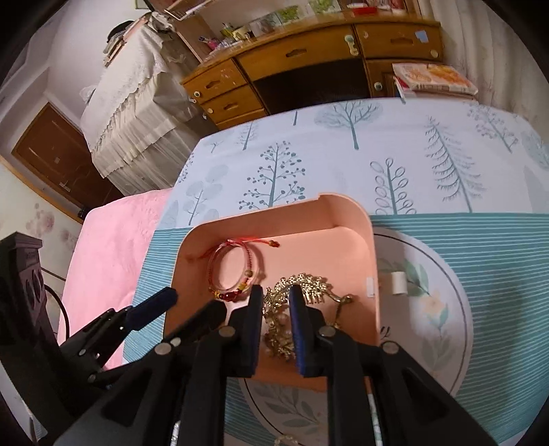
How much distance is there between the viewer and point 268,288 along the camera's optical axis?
18.4 centimetres

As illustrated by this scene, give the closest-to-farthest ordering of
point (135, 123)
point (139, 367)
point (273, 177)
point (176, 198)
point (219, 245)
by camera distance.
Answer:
1. point (139, 367)
2. point (219, 245)
3. point (273, 177)
4. point (176, 198)
5. point (135, 123)

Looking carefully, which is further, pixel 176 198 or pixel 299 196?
pixel 176 198

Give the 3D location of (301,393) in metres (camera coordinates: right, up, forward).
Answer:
(0.021, -0.127, 0.134)

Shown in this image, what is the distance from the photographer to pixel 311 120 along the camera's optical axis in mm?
270

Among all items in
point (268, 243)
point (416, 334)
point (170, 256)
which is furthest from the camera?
point (170, 256)

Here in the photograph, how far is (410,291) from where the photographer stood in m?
0.134

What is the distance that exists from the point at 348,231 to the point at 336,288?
0.051 m

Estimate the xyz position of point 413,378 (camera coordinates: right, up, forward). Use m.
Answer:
(0.045, -0.047, 0.045)

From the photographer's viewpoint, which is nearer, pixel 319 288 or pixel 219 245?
pixel 319 288

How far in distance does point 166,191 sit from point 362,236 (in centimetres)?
68.1

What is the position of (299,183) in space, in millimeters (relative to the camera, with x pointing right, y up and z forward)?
(27, 59, 227)

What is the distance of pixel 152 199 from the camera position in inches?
25.89

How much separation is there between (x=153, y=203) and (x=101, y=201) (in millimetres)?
2702

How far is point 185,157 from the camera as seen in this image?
123.0 cm

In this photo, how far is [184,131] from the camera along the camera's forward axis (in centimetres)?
100.5

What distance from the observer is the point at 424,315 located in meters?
0.121

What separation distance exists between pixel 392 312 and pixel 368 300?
0.87 inches

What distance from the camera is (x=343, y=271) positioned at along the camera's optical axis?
6.45 inches

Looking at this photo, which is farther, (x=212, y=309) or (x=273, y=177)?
(x=273, y=177)

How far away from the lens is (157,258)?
288mm

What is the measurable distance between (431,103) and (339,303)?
303mm

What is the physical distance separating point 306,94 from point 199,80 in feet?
1.930
